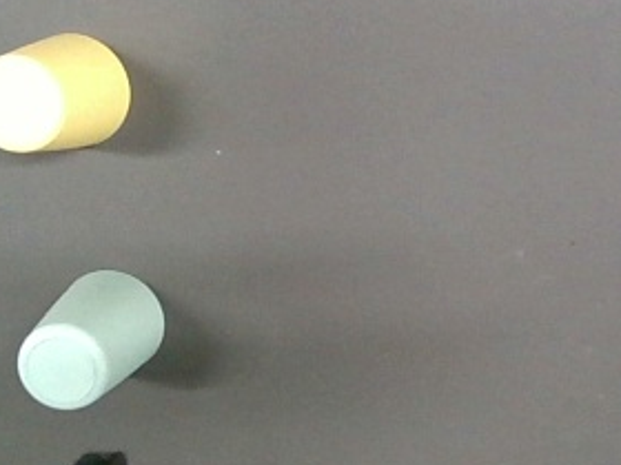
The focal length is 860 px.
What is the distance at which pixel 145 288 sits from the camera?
2.050 feet

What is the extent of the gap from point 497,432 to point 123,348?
0.27 m

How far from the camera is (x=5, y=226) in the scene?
0.63m

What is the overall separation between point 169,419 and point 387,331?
0.568 ft

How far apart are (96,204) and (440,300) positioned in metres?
0.25

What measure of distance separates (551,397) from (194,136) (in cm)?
31.2

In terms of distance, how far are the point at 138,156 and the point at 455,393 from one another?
278 millimetres

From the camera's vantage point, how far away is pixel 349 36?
56.1 centimetres

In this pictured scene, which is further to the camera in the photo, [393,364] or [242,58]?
[393,364]

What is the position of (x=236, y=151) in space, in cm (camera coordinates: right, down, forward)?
(-4.9, -5.6, 59.1)

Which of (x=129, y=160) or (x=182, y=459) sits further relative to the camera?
(x=182, y=459)

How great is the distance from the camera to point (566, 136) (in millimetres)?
559

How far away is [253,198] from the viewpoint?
59.8cm

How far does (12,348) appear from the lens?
0.65 m

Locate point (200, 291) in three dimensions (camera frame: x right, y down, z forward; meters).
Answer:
(-0.075, 0.040, 0.621)

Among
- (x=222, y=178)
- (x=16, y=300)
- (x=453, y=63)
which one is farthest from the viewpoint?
(x=16, y=300)

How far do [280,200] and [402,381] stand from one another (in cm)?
15.7

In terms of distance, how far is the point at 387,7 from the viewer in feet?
1.81

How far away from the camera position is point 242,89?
1.902ft

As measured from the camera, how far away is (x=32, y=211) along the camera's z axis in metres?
0.62

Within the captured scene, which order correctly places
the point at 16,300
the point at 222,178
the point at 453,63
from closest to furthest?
the point at 453,63 < the point at 222,178 < the point at 16,300

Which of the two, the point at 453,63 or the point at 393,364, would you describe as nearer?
the point at 453,63

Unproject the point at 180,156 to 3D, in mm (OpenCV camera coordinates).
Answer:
(-86, -53, 597)
